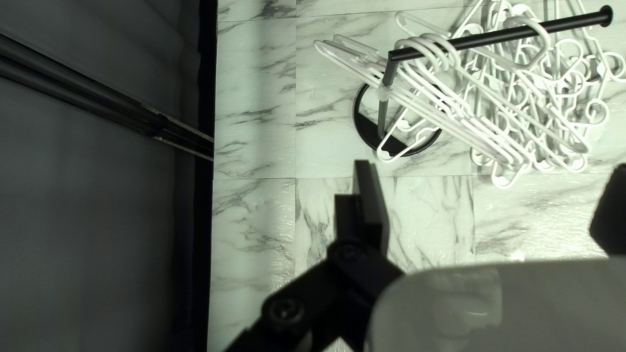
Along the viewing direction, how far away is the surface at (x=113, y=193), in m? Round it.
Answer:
0.64m
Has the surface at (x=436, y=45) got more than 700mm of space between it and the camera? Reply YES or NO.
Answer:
NO
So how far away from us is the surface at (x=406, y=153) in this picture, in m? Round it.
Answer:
0.70m
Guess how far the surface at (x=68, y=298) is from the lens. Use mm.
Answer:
534mm
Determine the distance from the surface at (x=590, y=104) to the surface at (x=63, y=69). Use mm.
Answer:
795mm
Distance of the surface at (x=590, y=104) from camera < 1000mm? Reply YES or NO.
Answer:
YES
